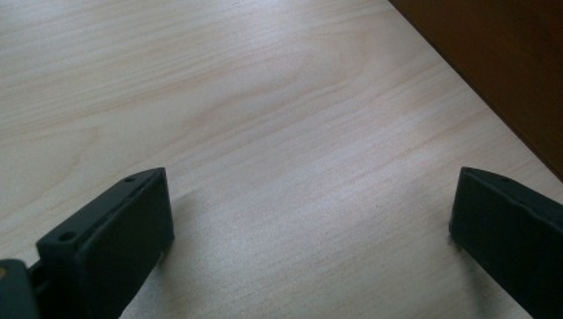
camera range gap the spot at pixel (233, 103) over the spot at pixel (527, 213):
63 mm
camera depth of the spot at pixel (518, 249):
66 mm
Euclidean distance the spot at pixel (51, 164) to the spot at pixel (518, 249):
156 mm
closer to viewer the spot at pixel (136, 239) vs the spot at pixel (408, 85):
The spot at pixel (136, 239)
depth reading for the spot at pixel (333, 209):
107 mm
